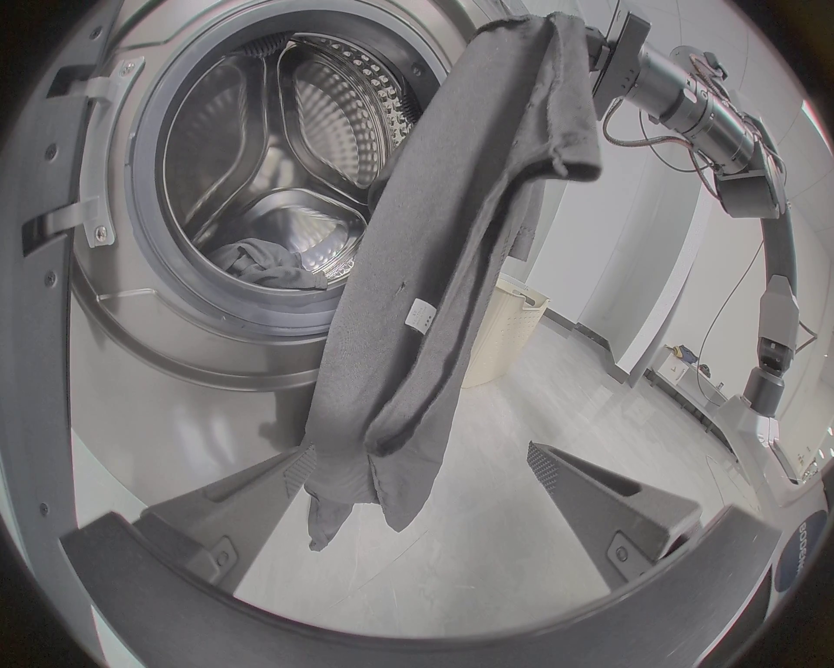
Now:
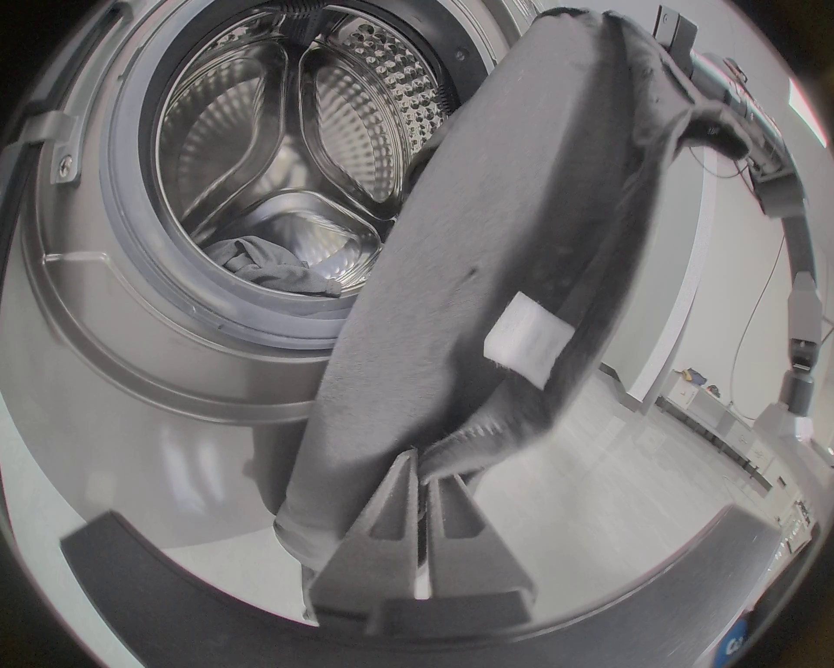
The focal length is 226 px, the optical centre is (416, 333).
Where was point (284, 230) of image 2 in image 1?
[278, 222]
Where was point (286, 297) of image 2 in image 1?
[285, 293]
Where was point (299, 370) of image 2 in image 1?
[302, 349]
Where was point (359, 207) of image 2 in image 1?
[344, 195]
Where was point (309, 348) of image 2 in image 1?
[307, 334]
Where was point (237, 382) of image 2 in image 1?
[259, 361]
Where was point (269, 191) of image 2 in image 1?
[261, 190]
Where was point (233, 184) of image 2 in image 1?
[230, 186]
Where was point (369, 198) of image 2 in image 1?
[353, 185]
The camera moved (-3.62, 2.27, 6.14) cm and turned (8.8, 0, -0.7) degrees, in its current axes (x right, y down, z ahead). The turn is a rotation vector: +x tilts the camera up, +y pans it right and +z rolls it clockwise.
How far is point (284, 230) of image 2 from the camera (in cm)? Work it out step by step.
Same point in image 1: (278, 222)
Lens distortion: too large to triangulate
Depth by eye ≈ 35.5 cm
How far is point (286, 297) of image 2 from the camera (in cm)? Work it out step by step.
Same point in image 1: (285, 293)
Lens distortion: too large to triangulate
Depth by eye ≈ 19.4 cm
